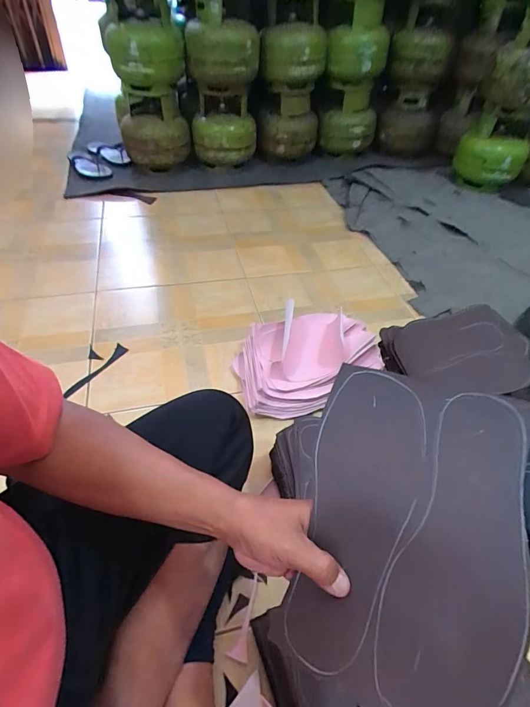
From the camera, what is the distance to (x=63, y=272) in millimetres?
1084

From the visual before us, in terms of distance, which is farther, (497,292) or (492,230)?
(492,230)

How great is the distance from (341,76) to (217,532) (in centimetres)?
163.2

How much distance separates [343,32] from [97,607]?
5.398 ft

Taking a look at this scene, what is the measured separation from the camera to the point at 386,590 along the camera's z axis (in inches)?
12.49

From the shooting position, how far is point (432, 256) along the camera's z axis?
119.3 centimetres

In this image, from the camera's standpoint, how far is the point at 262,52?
1196 millimetres

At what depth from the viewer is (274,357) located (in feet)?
2.566

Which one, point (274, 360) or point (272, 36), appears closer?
point (274, 360)

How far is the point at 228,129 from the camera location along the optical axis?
146.0 cm

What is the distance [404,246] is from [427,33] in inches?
32.26

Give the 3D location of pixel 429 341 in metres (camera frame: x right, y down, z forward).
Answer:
(0.340, -0.025, 0.799)

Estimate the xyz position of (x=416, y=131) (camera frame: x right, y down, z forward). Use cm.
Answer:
(68.5, -100.2, 174.7)

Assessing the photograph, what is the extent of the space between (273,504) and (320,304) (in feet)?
2.465

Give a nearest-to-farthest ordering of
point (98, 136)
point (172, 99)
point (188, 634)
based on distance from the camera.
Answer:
point (188, 634), point (172, 99), point (98, 136)

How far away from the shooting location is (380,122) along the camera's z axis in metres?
1.563

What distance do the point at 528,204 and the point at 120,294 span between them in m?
1.446

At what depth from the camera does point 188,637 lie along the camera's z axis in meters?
0.446

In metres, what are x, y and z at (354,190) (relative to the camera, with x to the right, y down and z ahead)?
(0.339, -0.615, 1.460)

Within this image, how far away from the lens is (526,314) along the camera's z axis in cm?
99.0

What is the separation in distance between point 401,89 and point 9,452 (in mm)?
1860

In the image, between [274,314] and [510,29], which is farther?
[510,29]

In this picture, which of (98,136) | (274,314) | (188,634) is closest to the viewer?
(188,634)
